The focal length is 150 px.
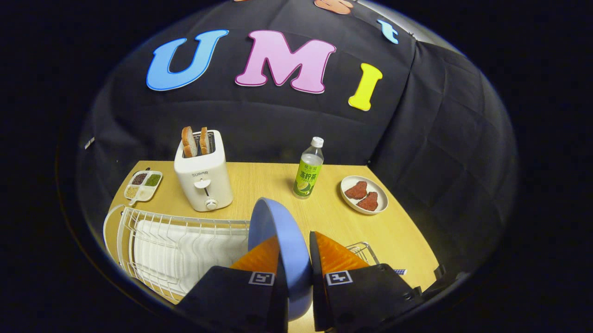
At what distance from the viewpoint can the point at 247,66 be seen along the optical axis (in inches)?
13.52

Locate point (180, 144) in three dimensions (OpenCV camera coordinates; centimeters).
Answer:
(-29.9, -8.1, 28.7)

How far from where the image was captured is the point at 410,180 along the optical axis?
2.555 ft

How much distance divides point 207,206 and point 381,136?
3.309ft

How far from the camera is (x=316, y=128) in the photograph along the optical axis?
616 millimetres

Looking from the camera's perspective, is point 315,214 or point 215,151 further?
point 315,214

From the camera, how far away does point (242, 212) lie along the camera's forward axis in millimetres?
365

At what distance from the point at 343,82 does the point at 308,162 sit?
44.9cm

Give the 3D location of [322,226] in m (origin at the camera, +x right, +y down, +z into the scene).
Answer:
(0.060, 0.166, 0.383)

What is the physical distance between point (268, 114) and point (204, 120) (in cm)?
23.3

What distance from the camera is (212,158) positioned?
0.273m

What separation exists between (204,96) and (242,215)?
443 millimetres

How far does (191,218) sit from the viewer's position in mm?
234

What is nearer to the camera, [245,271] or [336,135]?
[245,271]

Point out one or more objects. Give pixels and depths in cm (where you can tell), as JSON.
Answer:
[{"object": "bottle", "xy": [308, 171], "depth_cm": 38.4}, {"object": "toaster", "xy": [203, 178], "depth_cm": 26.1}, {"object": "wire basket", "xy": [363, 252]}, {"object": "wooden table", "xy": [402, 236], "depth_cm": 37.8}, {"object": "seasoning tray", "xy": [142, 184]}, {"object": "white wire dish rack", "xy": [176, 249]}]

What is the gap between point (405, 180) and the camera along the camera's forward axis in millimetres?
805

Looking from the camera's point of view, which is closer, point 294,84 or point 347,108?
point 294,84

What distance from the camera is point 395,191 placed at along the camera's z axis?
2.858 feet
